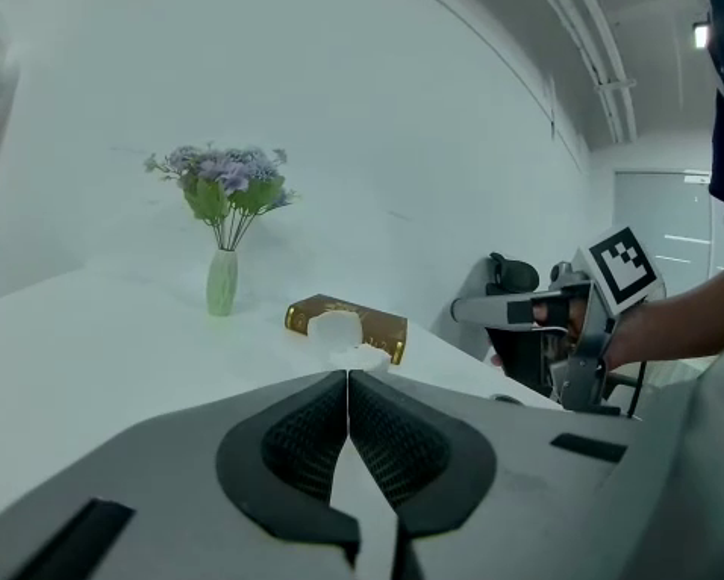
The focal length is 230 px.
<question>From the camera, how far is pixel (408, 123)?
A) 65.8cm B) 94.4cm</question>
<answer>A)</answer>
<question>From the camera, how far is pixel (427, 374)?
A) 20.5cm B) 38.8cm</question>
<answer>B)</answer>
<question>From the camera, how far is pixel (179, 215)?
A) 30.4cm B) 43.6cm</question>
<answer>B)</answer>
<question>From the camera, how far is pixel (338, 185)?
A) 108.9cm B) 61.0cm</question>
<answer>B)</answer>
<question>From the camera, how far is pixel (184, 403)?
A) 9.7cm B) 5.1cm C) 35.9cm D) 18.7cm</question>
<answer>D)</answer>
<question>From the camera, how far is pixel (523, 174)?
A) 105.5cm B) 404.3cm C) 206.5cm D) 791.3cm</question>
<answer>A)</answer>
